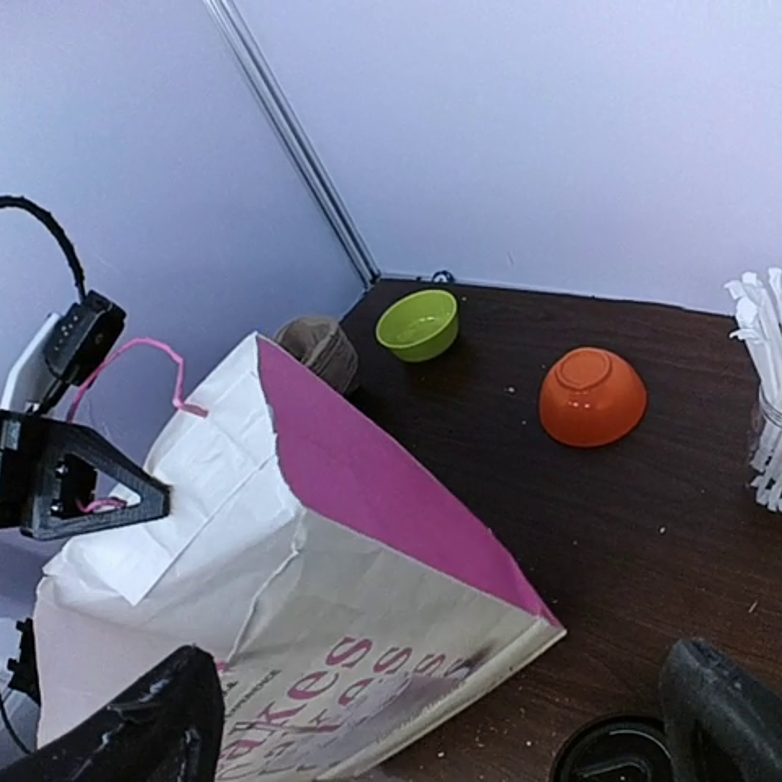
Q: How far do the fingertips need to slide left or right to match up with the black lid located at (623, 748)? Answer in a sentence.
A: The left/right displacement of the black lid located at (623, 748) relative to the tool tip is 10.5 cm to the right.
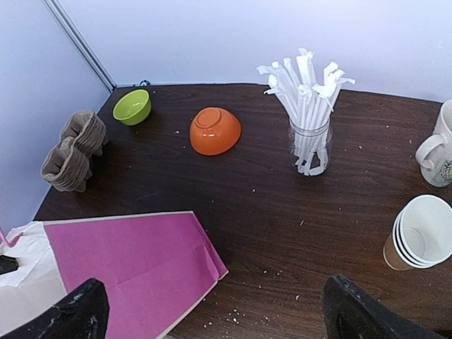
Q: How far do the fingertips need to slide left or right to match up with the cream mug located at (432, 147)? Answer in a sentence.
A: The left/right displacement of the cream mug located at (432, 147) relative to the tool tip is 31.5 cm to the right.
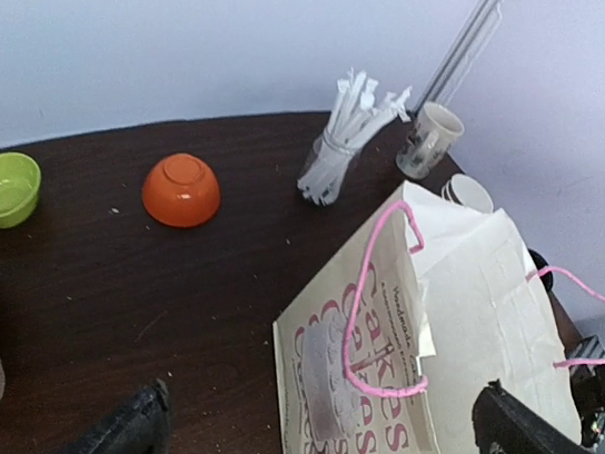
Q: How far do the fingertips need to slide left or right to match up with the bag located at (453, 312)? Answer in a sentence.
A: The left/right displacement of the bag located at (453, 312) relative to the tool tip is 11.9 cm to the right.
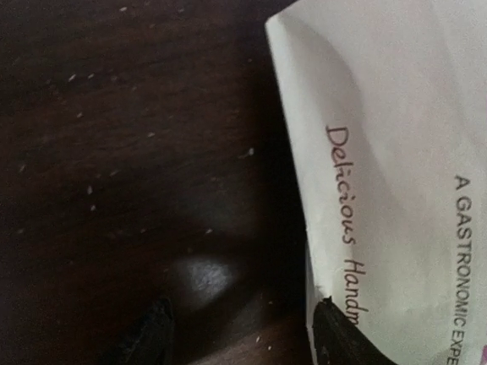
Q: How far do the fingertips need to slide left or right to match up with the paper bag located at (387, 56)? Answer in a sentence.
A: The left/right displacement of the paper bag located at (387, 56) relative to the tool tip is 4.0 cm to the right.
